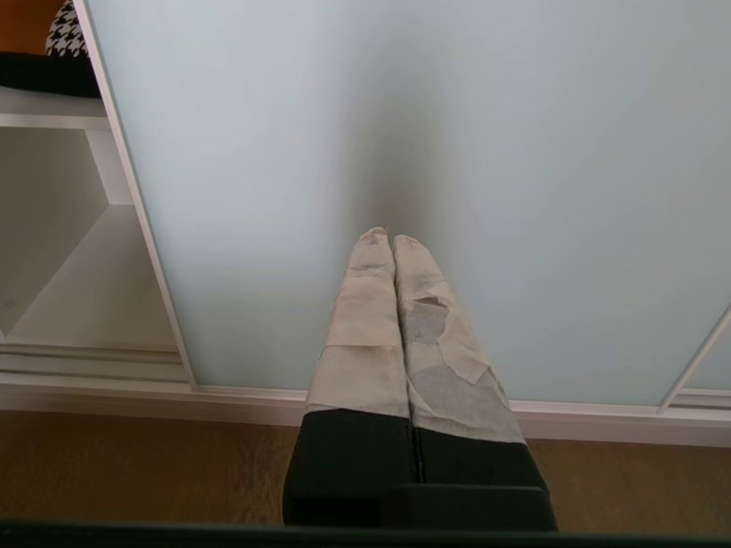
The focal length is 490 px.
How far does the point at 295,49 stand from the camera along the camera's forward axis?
0.491 metres

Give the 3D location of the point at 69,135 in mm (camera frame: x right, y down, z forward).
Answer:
(-658, -308, 1062)

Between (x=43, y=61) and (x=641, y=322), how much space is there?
33.70 inches

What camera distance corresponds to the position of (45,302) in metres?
0.970

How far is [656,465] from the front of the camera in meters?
0.838

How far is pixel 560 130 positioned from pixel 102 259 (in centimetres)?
96.5

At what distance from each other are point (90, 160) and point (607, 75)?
43.38 inches

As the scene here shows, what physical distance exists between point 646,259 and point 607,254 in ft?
0.166

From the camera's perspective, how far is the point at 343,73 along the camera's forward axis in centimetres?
50.5

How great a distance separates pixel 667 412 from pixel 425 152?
61.0 cm

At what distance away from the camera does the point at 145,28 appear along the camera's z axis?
1.581 ft

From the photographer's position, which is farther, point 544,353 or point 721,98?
point 544,353

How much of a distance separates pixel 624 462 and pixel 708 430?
14.1 centimetres

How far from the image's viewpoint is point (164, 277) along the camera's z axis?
68.7 cm

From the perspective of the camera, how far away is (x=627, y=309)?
2.276 ft

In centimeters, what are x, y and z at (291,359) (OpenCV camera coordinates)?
(-12.1, 13.9, 79.6)

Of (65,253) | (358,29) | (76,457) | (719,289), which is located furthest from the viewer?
(65,253)

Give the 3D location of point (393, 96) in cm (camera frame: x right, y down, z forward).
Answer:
(2.9, -18.6, 51.8)

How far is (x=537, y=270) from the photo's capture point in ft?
2.156

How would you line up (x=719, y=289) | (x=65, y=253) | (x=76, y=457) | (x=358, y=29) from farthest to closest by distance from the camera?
(x=65, y=253), (x=76, y=457), (x=719, y=289), (x=358, y=29)

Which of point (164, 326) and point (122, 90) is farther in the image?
point (164, 326)

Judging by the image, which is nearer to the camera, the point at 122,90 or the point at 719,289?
the point at 122,90

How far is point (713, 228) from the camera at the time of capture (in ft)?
1.979
